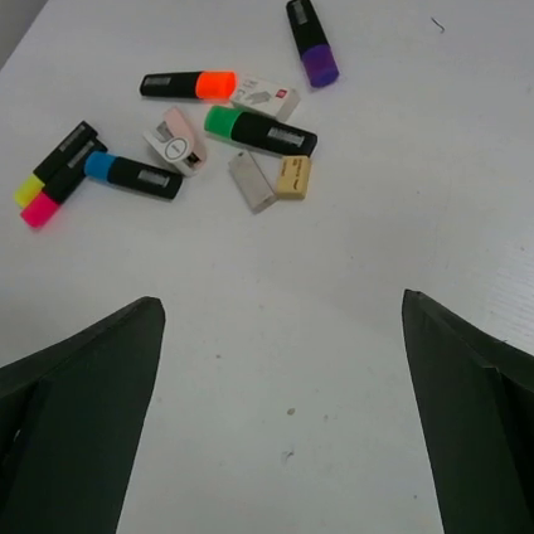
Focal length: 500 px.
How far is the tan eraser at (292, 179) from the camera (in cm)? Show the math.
True span ≈ 3.5 cm
Opposite edges: (289, 198), (296, 156)
Span in the image = √((296 - 289)² + (198 - 156)²) = 43 px
Distance from the camera = focal length · true span / span in the image = 500 · 3.5 / 43 = 40.7 cm
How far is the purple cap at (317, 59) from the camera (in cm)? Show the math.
True span ≈ 3.5 cm
Opposite edges: (313, 46), (327, 84)
Span in the image = √((327 - 313)² + (84 - 46)²) = 40 px
Distance from the camera = focal length · true span / span in the image = 500 · 3.5 / 40 = 43.8 cm
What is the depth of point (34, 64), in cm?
58.6
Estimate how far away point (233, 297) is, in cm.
38.2
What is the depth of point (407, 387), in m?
0.32
